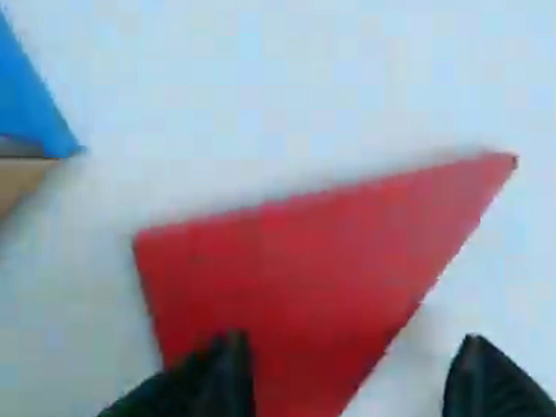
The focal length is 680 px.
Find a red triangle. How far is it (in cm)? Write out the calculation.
Location: (318, 293)
Edges: (177, 223), (375, 366)
Size in the image = √((375 - 177)² + (366 - 223)²) = 244 px
Actual size ≈ 4.6 cm
Distance from the camera = focal length · actual size / size in the image = 680 · 4.6 / 244 = 12.8 cm
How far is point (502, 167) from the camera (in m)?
0.12
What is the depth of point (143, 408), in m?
0.10
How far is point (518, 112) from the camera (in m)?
0.12
